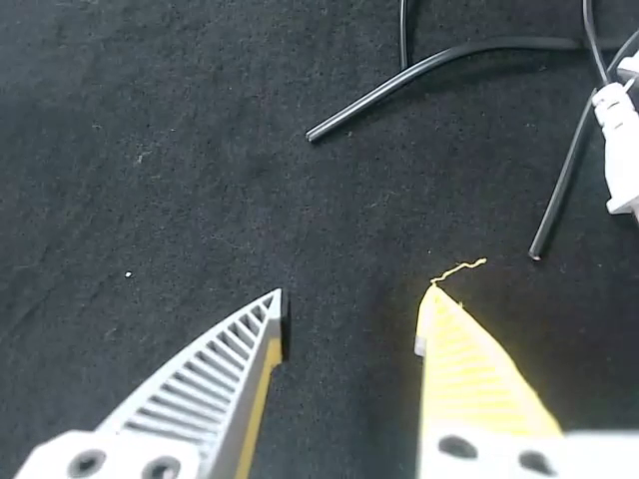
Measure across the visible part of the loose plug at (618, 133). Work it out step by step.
Physical size ≈ 4.1 cm
Edge pixels: (612, 84), (629, 212)
Size in pixels = √((629 - 612)² + (212 - 84)²) = 129 px
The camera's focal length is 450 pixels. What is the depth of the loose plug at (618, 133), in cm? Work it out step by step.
Depth = focal length · physical size / size in pixels = 450 · 4.1 / 129 = 14.3 cm
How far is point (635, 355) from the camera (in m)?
0.132
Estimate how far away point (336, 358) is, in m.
0.150
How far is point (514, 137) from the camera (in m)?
0.157
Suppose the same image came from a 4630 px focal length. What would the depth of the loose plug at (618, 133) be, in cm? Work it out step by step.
Depth = focal length · physical size / size in pixels = 4630 · 4.1 / 129 = 147.2 cm
